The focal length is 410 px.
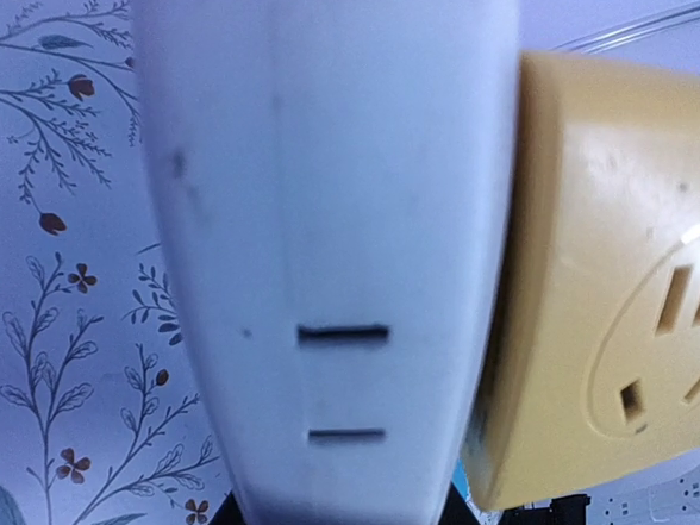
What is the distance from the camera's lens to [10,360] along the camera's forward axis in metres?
0.107

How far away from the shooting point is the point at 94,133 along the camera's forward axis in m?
0.160

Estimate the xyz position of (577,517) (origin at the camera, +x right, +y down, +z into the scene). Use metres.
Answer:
(0.317, 0.351, 0.424)

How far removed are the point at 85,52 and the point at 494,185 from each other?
0.220m

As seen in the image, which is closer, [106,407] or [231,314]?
[231,314]

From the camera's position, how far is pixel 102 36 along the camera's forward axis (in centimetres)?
17.0

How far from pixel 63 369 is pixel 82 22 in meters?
0.178

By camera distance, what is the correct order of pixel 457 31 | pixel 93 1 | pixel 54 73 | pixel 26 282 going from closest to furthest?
pixel 457 31, pixel 26 282, pixel 54 73, pixel 93 1

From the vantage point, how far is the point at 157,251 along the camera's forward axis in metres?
0.178

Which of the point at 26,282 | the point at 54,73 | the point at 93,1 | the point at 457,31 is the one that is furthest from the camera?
the point at 93,1

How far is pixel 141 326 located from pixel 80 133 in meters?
0.094

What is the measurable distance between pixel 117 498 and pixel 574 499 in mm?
575

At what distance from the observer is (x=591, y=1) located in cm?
51.1

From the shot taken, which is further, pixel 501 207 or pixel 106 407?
pixel 106 407

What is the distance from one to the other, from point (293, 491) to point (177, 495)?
0.139m

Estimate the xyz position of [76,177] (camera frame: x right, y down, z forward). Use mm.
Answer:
(-120, -37, 148)

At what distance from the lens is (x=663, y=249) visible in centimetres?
2.9

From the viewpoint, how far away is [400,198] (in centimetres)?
3.3

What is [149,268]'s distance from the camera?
17.1 centimetres

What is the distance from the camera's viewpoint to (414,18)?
0.091 feet

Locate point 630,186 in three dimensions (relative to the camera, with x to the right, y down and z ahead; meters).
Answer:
(0.023, -0.006, 0.027)

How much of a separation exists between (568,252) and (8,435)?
0.537 feet

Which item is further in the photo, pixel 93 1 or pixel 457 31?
pixel 93 1
